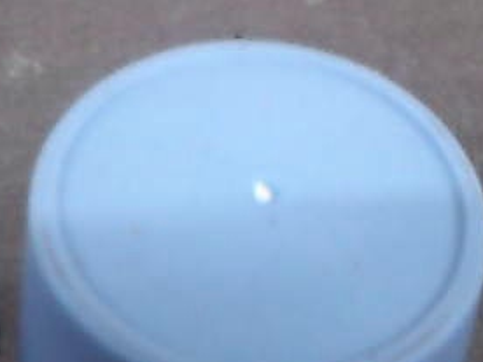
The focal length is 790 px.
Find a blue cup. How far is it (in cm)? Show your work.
Location: (258, 226)
Edges: (23, 279), (478, 297)
Span in pixels = sqrt((478 - 23)**2 + (297 - 279)**2) = 455 px
Real span ~ 5.3 cm
Depth = focal length * real span / span in pixels = 790 * 5.3 / 455 = 9.2 cm
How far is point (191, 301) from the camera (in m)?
0.09
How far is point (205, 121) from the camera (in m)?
0.11
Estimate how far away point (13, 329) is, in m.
0.20
